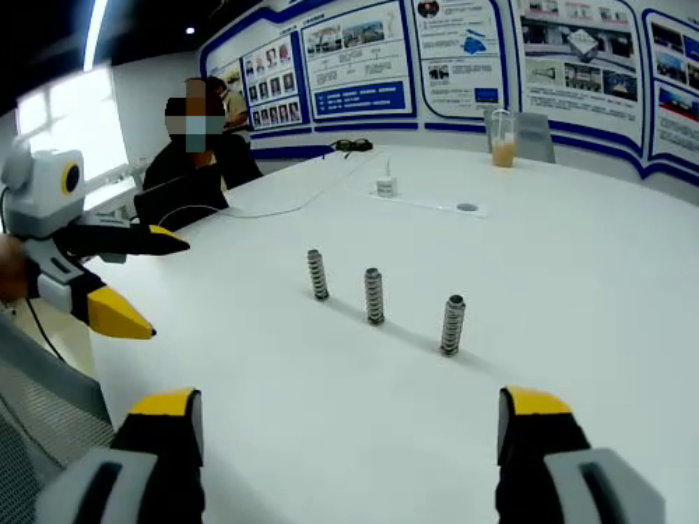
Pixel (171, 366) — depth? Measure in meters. 0.247 m
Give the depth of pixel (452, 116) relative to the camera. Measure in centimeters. 196.5 cm
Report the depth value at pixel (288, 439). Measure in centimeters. 18.1 cm
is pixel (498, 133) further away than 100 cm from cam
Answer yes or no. no
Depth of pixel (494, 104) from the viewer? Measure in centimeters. 170.3 cm
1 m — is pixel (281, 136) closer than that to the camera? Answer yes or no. no
